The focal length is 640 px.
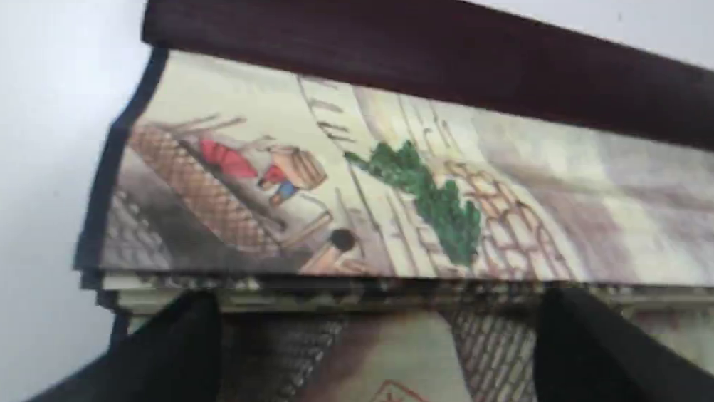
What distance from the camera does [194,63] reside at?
149 mm

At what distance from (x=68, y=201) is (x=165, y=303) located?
1.87 inches

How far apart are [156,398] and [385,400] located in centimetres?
7.0

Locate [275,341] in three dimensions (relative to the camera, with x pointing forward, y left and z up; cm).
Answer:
(14.2, 1.8, -3.1)

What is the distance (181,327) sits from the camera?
99 mm

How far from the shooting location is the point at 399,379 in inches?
5.82

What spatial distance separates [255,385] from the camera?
0.461ft

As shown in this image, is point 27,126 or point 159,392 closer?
point 159,392

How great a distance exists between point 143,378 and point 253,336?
0.057 metres

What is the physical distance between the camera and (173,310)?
104mm

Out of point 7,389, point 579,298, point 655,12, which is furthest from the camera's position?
point 655,12

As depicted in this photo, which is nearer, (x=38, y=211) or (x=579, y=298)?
(x=579, y=298)

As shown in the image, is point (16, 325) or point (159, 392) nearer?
point (159, 392)

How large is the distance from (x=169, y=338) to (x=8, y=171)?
74 mm

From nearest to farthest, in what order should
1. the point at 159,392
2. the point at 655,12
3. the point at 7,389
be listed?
the point at 159,392, the point at 7,389, the point at 655,12

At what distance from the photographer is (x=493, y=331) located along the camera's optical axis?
6.00 inches

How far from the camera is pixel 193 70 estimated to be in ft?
0.481

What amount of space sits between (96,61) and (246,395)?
0.081 m

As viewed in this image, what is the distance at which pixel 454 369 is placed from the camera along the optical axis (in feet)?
0.495

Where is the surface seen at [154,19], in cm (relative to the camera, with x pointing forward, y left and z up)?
(14.7, 4.6, 4.2)

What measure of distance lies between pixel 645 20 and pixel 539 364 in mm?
108

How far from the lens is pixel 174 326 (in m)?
0.098

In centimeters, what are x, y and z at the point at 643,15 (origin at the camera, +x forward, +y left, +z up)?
(17.2, -7.8, 5.0)
